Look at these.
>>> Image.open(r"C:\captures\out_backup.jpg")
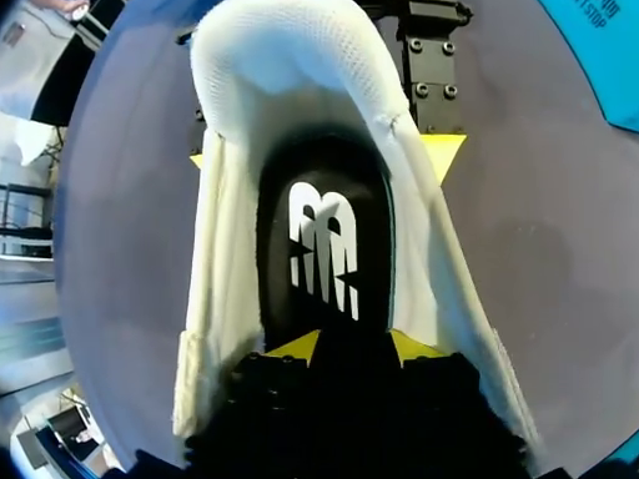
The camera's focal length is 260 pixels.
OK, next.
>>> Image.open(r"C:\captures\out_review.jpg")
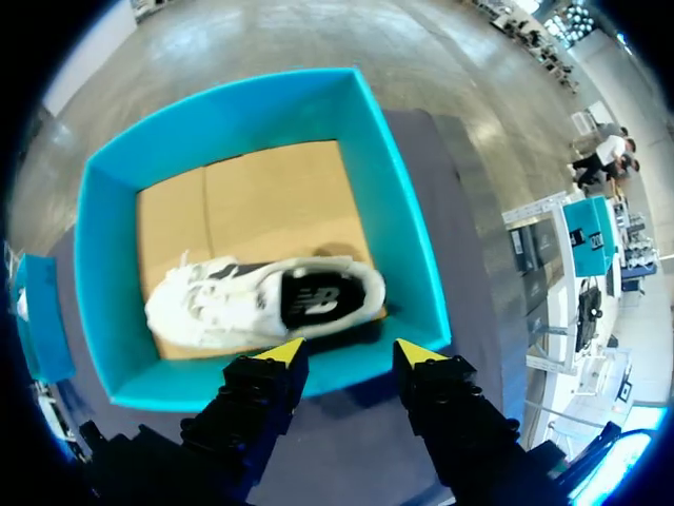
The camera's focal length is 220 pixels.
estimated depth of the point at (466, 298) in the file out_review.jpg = 33.4 cm
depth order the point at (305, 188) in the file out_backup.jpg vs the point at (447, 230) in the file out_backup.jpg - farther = The point at (305, 188) in the file out_backup.jpg
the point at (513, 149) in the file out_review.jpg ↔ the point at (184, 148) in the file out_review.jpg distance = 248.8 cm
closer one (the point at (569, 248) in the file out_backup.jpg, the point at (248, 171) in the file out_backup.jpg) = The point at (248, 171) in the file out_backup.jpg
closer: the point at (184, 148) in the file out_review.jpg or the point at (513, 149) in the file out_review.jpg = The point at (184, 148) in the file out_review.jpg
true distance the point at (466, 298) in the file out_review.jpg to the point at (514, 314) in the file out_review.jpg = 16.1 cm
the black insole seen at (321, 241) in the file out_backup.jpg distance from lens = 11.2 cm
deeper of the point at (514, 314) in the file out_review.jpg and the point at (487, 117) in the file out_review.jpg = The point at (487, 117) in the file out_review.jpg
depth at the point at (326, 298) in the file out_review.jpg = 23.1 cm
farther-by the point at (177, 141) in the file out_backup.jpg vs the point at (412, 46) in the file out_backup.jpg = 9.4 cm
